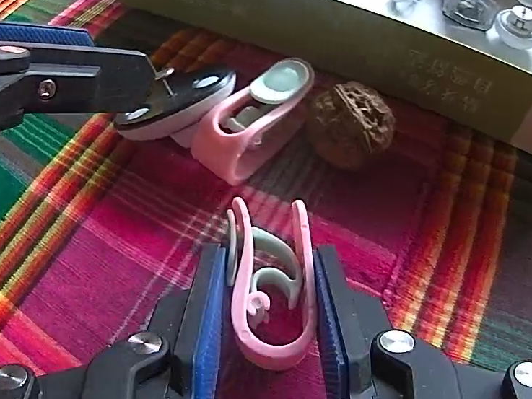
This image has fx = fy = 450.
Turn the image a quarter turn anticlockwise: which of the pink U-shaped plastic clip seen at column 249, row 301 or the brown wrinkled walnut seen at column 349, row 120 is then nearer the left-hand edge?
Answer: The brown wrinkled walnut
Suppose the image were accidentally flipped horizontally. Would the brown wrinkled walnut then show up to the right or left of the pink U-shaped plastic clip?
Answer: Left
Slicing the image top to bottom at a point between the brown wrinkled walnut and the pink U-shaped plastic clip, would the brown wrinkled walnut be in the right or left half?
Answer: Right
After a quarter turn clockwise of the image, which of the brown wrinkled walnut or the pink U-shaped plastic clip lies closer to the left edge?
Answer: The pink U-shaped plastic clip
